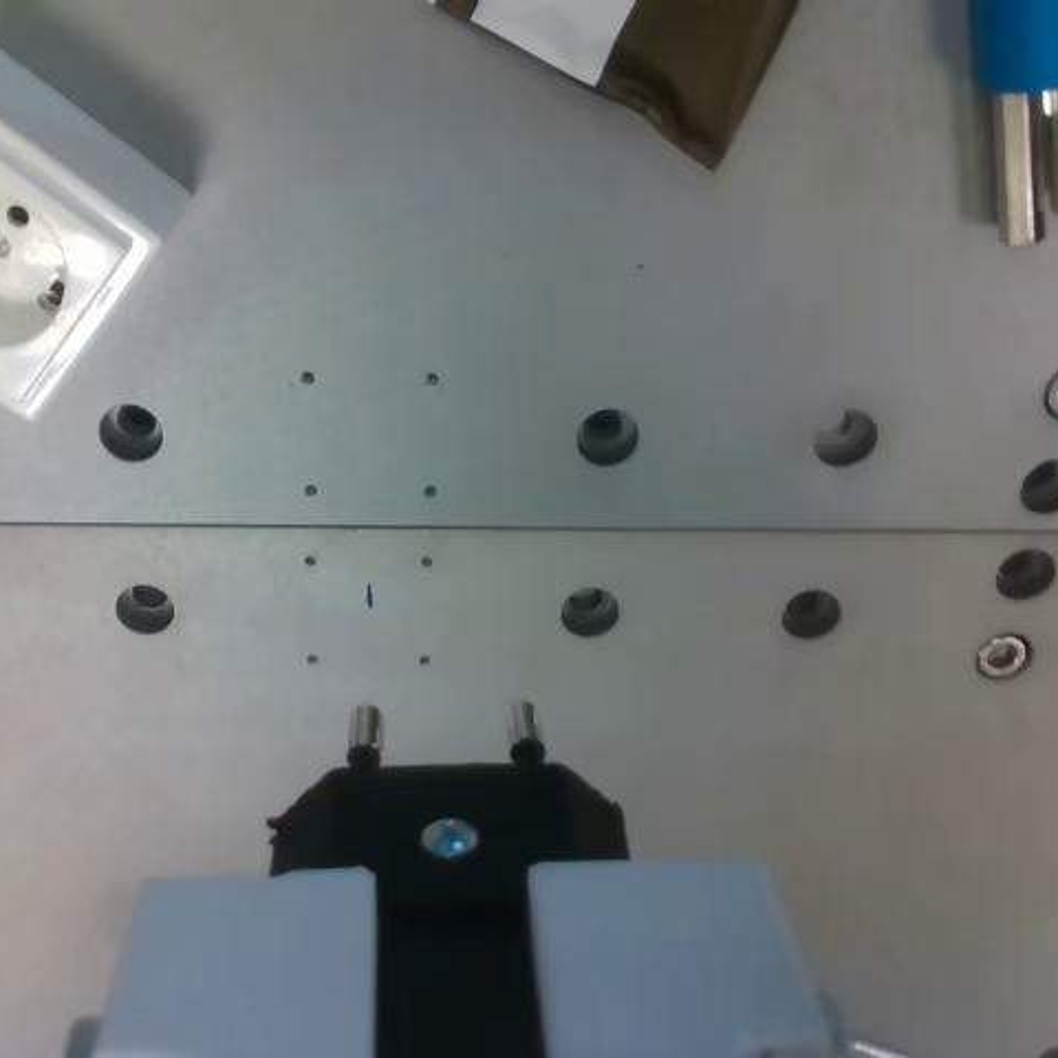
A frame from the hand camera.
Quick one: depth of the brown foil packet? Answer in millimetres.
326 millimeters.

